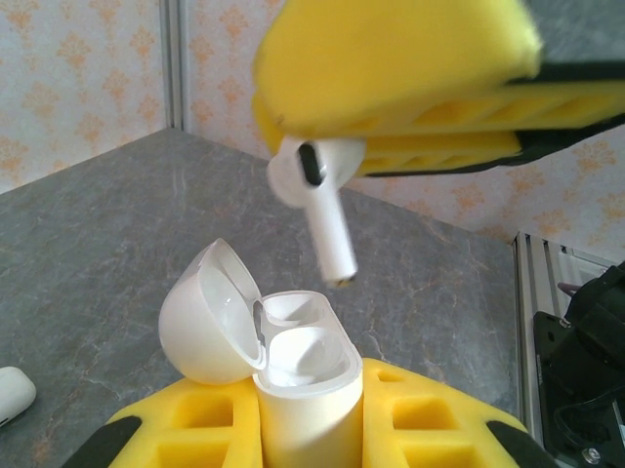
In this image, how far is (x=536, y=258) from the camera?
2.020ft

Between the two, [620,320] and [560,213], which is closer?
[620,320]

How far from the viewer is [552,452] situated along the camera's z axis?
353mm

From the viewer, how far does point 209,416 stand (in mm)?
69

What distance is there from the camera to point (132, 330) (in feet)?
1.279

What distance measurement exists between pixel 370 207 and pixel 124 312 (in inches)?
16.58

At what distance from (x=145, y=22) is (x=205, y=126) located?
0.219 meters

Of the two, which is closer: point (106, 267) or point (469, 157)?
point (469, 157)

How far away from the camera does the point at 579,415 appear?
381mm

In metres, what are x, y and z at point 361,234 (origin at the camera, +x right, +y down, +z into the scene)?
(0.083, -0.001, 0.595)

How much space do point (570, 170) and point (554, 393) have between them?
36.8 cm

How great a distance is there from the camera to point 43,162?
606mm

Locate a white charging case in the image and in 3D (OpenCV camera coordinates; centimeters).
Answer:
(308, 389), at (0.0, 2.7, 6.6)

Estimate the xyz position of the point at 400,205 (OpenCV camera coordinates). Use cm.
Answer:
(18.0, -5.7, 74.2)

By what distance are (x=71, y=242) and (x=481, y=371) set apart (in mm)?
511

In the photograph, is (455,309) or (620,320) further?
(455,309)

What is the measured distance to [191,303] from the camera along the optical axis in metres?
0.063

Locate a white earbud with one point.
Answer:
(323, 214)

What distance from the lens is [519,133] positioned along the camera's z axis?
9.2 cm
